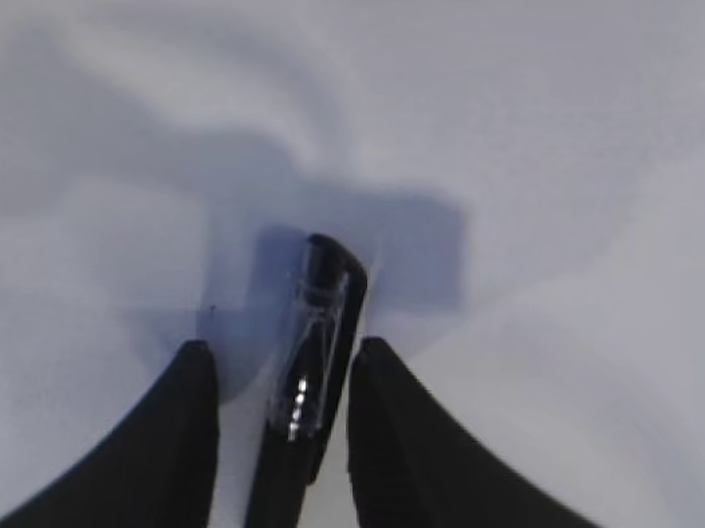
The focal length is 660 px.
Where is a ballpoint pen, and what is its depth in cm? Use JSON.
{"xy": [333, 286], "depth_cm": 11.7}
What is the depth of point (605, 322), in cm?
13.4
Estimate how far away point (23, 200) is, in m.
0.113
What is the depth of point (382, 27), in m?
0.112
